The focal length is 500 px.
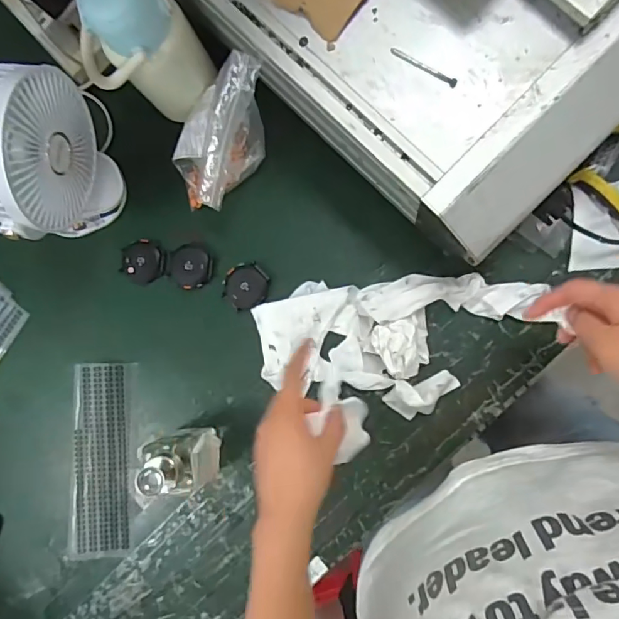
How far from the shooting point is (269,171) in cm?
56.5

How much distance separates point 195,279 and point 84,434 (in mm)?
219

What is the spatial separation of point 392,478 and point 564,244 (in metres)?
0.306

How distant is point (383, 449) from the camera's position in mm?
541

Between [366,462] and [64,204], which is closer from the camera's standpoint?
[64,204]

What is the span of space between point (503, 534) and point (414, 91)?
13.96 inches

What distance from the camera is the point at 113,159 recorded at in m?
0.595

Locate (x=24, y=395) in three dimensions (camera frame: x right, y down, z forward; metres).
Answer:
(-0.357, 0.108, 0.624)

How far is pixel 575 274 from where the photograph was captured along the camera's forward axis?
0.513 metres

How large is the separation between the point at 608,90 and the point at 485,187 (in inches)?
4.55

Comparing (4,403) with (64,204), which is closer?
(64,204)

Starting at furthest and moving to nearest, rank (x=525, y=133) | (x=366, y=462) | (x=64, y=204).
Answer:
(x=366, y=462), (x=64, y=204), (x=525, y=133)

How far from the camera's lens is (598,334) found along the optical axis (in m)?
0.360

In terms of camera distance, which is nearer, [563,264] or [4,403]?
[563,264]

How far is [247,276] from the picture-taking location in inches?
22.23

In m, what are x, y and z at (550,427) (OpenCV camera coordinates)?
(0.302, 0.148, 0.626)

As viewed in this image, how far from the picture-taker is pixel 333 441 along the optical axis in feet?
1.470

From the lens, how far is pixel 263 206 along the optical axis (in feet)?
1.859

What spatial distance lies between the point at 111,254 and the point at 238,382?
210 mm

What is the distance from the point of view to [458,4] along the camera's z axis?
0.400m

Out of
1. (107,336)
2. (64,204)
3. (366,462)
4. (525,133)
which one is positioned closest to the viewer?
(525,133)

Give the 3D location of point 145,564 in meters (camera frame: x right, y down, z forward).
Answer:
(-0.192, 0.297, 0.583)

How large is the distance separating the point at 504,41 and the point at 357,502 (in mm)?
459
